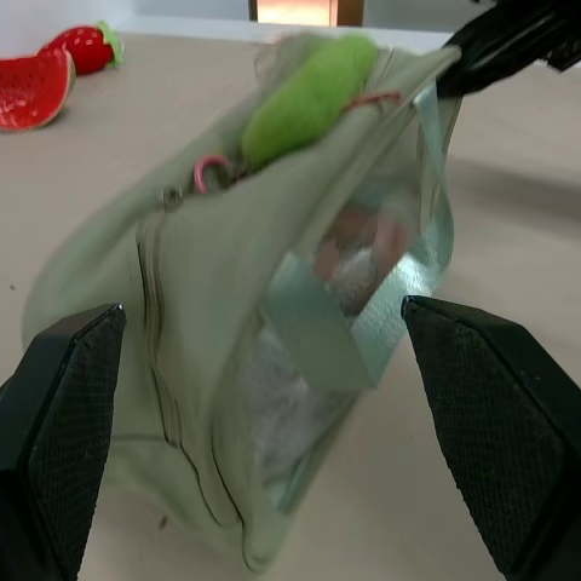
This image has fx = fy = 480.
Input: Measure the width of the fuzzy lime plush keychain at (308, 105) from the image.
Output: The fuzzy lime plush keychain at (308, 105): about 2.2 centimeters.
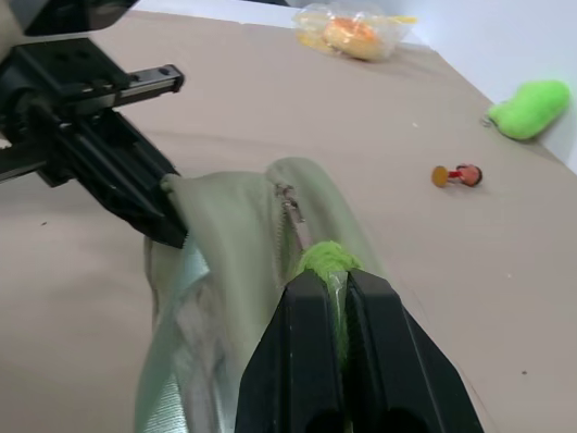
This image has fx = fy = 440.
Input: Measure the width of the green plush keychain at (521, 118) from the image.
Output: The green plush keychain at (521, 118): about 6.7 centimeters.
